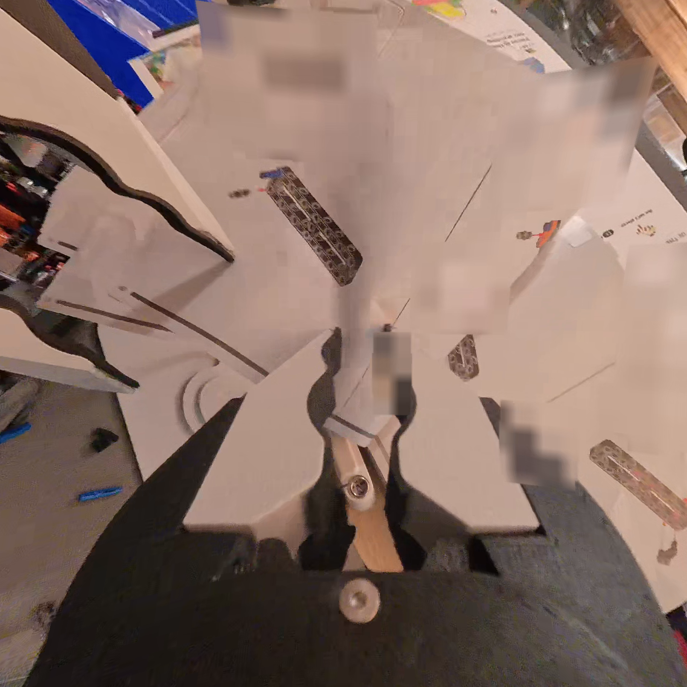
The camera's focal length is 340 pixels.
What is the depth value of the spot at pixel column 146, row 300?
A: 5.6 centimeters B: 28.8 centimeters C: 9.7 centimeters D: 16.7 centimeters
D
Could you estimate how far the spot at pixel column 478, row 121 is from the camera?
A: 19.4 centimeters B: 70.2 centimeters C: 36.9 centimeters D: 10.2 centimeters
A
Estimate, in the real 3D scene, the distance from the spot at pixel column 290, row 446 to the spot at pixel column 478, row 121.
A: 10.8 centimeters B: 20.6 centimeters
B
